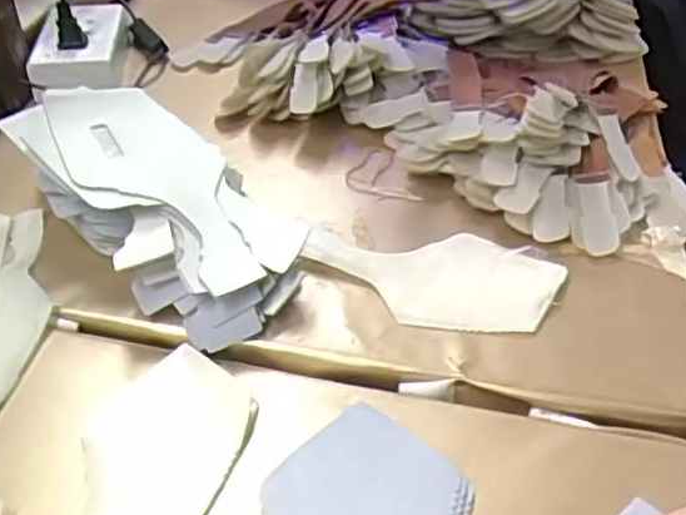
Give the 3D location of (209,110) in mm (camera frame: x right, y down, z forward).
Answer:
(-115, -127, 660)

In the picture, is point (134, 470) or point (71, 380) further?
point (71, 380)

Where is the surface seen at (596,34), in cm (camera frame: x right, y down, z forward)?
(22.5, -19.8, 68.7)

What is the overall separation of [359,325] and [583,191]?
0.186m

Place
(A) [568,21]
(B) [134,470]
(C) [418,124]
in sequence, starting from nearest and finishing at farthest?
(B) [134,470] < (C) [418,124] < (A) [568,21]

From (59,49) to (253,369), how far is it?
1.211 ft

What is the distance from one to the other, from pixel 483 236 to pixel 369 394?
0.157 m

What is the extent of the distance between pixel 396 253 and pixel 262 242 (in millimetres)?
94

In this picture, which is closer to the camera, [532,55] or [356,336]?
[356,336]

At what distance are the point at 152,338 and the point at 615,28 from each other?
498 millimetres

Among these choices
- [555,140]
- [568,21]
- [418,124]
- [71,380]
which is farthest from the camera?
[568,21]

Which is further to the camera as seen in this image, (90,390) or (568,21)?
(568,21)

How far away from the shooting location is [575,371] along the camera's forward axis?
44.3cm

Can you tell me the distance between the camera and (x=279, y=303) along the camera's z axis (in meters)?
0.457

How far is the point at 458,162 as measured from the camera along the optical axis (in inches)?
21.68

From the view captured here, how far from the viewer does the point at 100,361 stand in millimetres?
447

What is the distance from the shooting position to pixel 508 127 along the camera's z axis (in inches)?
21.36

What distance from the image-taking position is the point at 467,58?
2.289 feet

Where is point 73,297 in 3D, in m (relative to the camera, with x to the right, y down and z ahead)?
(-0.170, 0.025, 0.477)

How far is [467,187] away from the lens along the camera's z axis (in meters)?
0.539

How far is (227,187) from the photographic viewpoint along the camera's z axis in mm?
490

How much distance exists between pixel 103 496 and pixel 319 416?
11.9 cm

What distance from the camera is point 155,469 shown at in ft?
1.297
